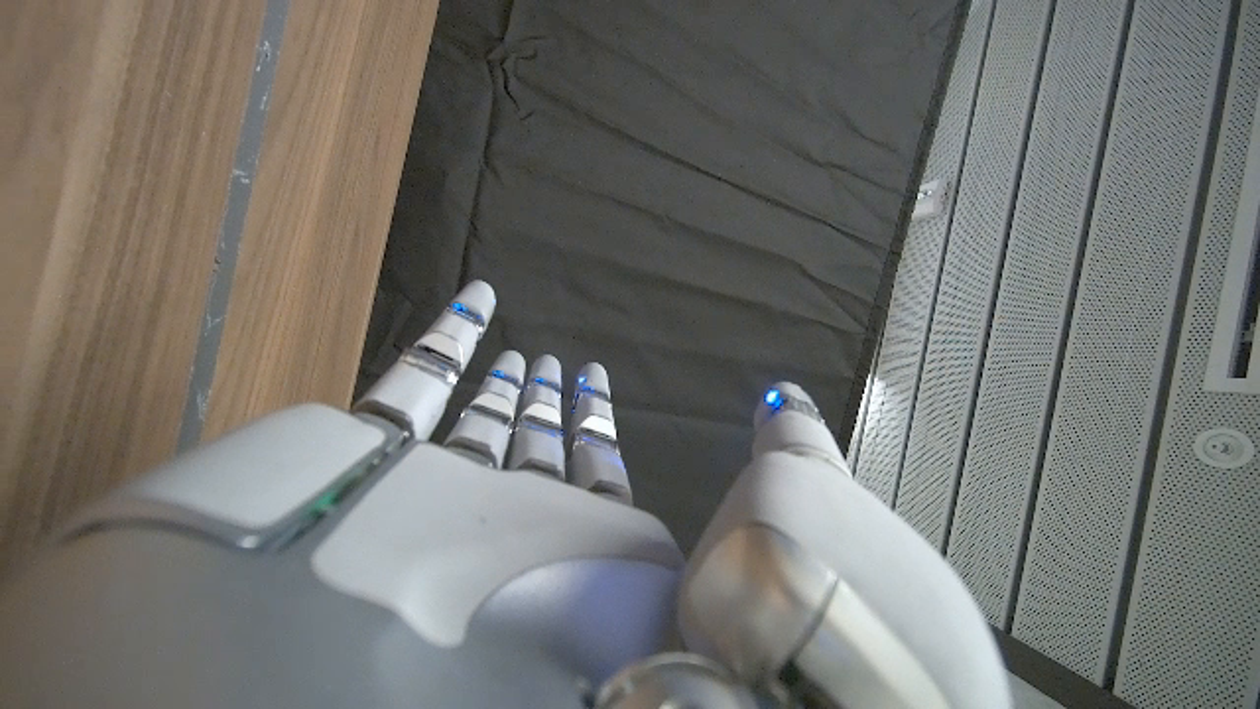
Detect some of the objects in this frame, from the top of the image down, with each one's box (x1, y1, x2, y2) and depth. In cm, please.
1. black fabric sheet: [360, 0, 961, 548], 71.8 cm
2. white perforated metal panel: [947, 0, 1128, 628], 124.9 cm
3. white perforated metal panel: [896, 0, 1051, 548], 142.8 cm
4. white perforated metal panel: [854, 0, 992, 504], 160.9 cm
5. brown wooden panel: [203, 0, 437, 439], 32.2 cm

